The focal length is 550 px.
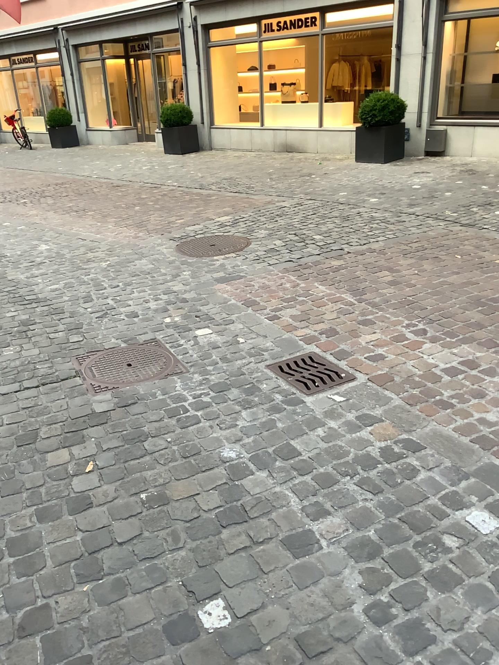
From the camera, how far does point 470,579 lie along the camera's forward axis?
1562mm

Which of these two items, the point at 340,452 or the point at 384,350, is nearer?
the point at 340,452

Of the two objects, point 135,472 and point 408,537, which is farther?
point 135,472

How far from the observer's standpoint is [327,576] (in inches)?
63.1

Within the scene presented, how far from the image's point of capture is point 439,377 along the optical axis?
2.66 meters

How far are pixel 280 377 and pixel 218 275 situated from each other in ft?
5.92

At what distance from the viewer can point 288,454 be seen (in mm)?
2174

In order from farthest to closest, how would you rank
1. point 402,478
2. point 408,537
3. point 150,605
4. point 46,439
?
point 46,439 → point 402,478 → point 408,537 → point 150,605

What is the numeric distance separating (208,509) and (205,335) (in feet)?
5.10

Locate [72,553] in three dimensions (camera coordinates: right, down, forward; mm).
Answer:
(-547, 711, 1719)

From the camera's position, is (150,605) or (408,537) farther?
(408,537)

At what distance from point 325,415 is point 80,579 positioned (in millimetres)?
1207

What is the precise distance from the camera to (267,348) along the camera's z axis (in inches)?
123

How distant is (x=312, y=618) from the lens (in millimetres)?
1481

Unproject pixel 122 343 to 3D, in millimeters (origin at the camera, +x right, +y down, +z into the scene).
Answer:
(-746, 104, 3260)

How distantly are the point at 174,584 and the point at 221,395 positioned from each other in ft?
3.71

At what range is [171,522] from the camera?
184 centimetres

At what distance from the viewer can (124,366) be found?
9.67 feet

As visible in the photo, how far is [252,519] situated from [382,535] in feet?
1.38

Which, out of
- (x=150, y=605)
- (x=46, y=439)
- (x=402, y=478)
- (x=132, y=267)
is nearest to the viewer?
(x=150, y=605)

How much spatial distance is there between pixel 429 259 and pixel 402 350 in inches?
66.9

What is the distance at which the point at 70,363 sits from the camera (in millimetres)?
3002

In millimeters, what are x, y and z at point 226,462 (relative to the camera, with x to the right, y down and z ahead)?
(-87, 533, 2145)
